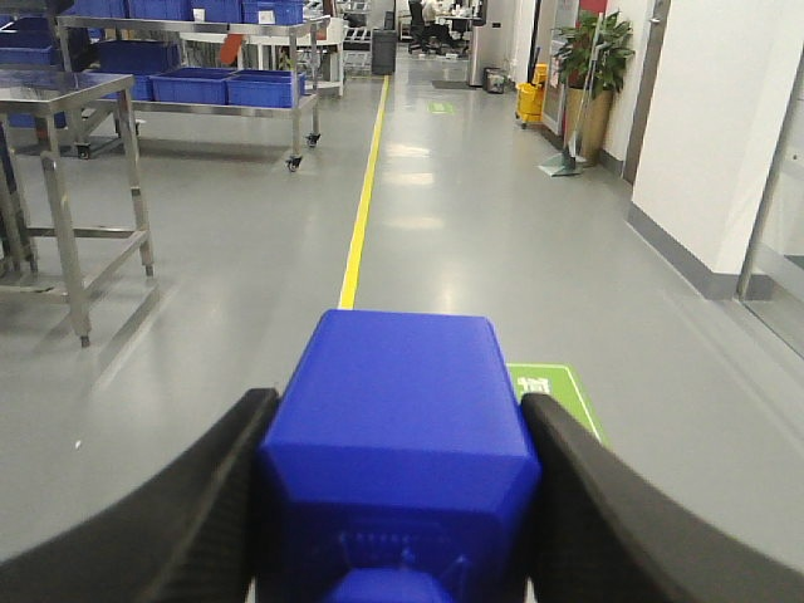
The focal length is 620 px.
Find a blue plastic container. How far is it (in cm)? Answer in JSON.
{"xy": [397, 459], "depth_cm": 10.0}
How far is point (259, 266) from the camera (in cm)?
265.6
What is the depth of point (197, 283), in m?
2.481
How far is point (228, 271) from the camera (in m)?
2.592
